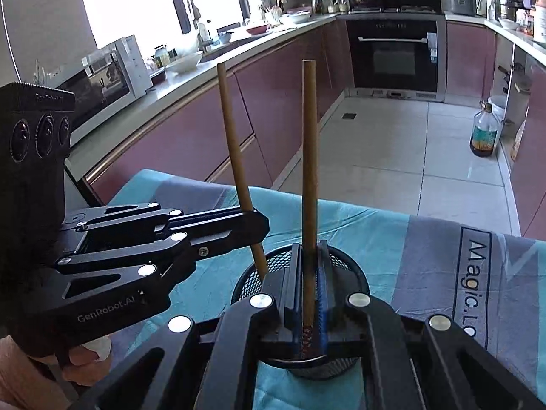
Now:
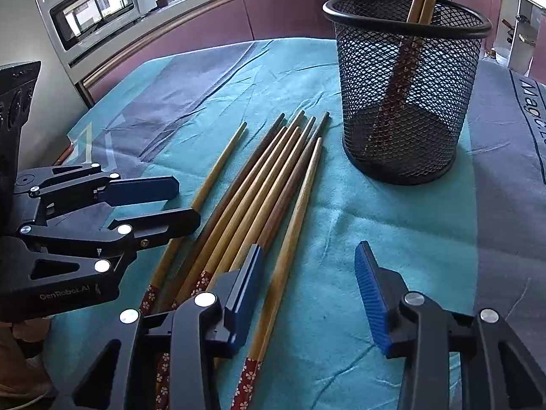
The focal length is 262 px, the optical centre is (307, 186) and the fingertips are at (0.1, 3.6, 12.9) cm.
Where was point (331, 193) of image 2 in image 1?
[263, 380]
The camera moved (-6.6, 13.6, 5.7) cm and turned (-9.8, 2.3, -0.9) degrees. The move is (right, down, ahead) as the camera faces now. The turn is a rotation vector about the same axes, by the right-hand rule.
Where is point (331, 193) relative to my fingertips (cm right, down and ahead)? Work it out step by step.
Same point in image 1: (263, 380)
Lens distortion: too large to triangulate
Depth ≈ 15.4 cm
Right of the camera = (x - centre x) · depth / focal length = (331 - 307) · 15.4 / 262 = 1.4 cm
Down from the camera = (y - centre y) · depth / focal length = (193 - 186) · 15.4 / 262 = 0.4 cm
From the fingertips = (right, down, depth) - fingertips = (1.4, 0.4, 15.4) - (0.1, 3.6, 12.9) = (1.3, -3.2, 2.5) cm
Would the fingertips close on that exact spot? no
